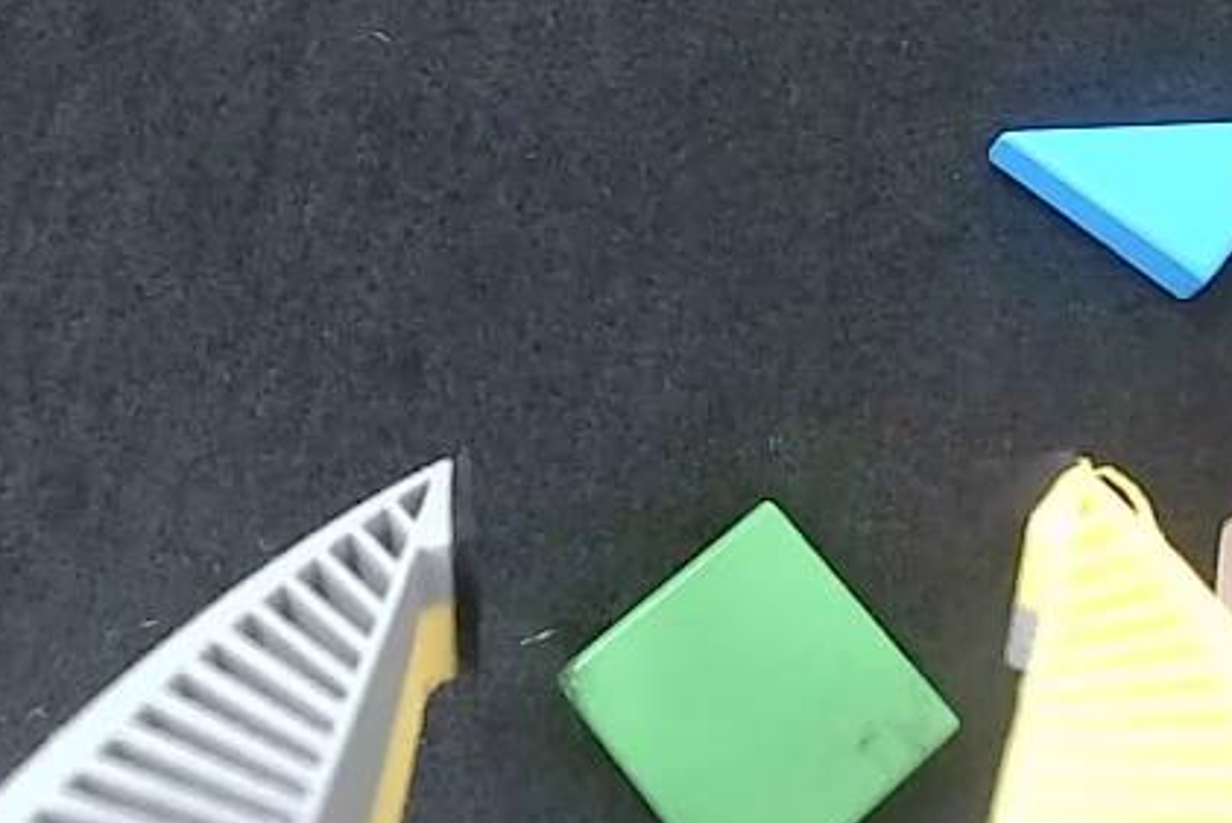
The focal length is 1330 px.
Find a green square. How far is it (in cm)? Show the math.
Location: (759, 704)
Opposite edges: (646, 804), (872, 613)
Size in pixels = sqrt((872 - 646)**2 + (804 - 613)**2) = 296 px
Real size ~ 3.6 cm
Distance = focal length * real size / size in pixels = 1330 * 3.6 / 296 = 16.2 cm
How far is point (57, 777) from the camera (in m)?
0.087
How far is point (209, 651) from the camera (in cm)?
9.9
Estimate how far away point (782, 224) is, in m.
0.193
